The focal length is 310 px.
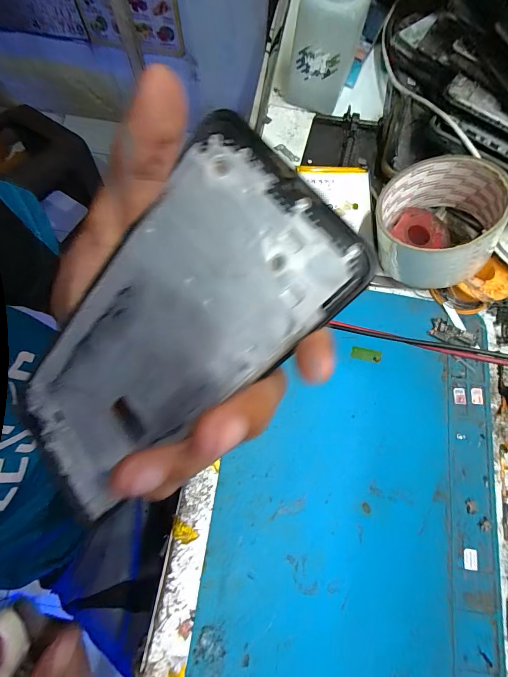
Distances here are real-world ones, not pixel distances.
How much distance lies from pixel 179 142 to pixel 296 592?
0.832 ft

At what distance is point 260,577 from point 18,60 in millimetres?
1983

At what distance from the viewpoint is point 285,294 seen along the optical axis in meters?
0.093

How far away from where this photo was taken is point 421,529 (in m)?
0.215

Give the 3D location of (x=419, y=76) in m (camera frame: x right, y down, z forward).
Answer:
(0.161, -0.254, 0.301)

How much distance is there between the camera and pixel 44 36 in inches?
48.25

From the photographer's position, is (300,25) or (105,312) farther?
(300,25)

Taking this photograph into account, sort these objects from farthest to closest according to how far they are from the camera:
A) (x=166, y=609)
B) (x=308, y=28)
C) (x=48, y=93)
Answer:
(x=48, y=93) → (x=308, y=28) → (x=166, y=609)

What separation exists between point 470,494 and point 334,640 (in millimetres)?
134

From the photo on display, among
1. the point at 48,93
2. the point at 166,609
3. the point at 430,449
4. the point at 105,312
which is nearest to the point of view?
the point at 105,312

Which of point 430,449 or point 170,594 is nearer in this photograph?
point 170,594

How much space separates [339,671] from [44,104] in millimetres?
2083

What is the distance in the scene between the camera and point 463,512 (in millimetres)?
220

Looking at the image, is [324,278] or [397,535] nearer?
[324,278]

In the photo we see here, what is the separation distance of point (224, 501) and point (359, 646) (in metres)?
0.122

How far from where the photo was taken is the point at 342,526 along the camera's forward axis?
21.5 centimetres

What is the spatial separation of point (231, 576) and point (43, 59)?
192.9 centimetres

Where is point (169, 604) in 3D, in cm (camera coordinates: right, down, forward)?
(-5.4, 16.9, 19.7)

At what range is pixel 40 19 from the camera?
1179 millimetres

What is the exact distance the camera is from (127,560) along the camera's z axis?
0.461 m

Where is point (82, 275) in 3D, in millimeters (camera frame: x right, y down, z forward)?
(-67, -25, 120)

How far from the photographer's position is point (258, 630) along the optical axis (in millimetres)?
195

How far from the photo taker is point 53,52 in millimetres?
1280
